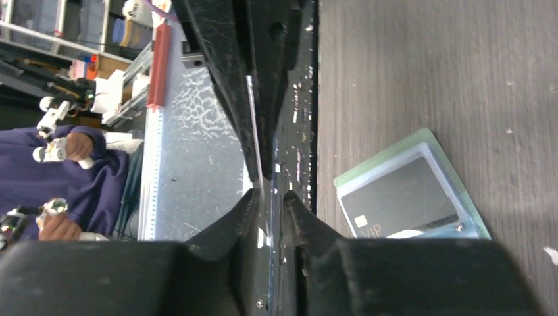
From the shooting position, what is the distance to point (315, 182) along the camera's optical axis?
32.2 centimetres

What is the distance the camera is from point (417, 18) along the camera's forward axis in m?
0.252

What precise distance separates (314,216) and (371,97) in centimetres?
21.1

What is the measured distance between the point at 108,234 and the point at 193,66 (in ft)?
2.972

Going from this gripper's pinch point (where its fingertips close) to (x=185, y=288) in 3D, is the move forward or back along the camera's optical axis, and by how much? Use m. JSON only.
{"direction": "back", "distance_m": 0.105}

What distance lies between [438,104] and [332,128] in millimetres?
107

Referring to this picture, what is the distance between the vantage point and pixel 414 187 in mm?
224

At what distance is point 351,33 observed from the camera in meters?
0.304

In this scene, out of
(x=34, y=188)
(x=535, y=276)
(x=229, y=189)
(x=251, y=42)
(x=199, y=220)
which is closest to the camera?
(x=251, y=42)

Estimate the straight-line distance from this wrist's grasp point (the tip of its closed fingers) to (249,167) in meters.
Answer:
0.021

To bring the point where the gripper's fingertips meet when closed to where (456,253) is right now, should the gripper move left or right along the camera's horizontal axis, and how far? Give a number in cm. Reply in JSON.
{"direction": "right", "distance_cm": 2.4}

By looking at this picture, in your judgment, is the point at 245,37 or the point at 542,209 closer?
the point at 245,37

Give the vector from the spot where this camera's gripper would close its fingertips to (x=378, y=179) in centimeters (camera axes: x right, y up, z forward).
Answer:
(9.2, 0.3, 9.7)

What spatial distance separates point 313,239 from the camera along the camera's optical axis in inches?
3.23

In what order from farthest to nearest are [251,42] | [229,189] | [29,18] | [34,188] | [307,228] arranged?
[29,18] > [34,188] > [229,189] > [251,42] > [307,228]

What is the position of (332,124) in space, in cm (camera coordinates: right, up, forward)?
(6.2, 4.1, 31.2)

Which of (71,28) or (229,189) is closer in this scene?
(229,189)

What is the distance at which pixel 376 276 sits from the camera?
0.032m

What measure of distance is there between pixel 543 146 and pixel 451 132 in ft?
0.181

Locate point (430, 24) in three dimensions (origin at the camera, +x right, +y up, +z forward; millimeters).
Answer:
(133, 118, 243)

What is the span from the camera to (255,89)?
14.6 cm

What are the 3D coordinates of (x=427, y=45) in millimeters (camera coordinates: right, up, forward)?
(131, 100, 244)

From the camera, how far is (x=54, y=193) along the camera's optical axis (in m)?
0.877

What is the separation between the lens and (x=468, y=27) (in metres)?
0.221

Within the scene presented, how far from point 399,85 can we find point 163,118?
22.23 inches

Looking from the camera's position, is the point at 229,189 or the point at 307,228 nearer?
the point at 307,228

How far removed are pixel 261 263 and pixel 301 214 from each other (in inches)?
11.48
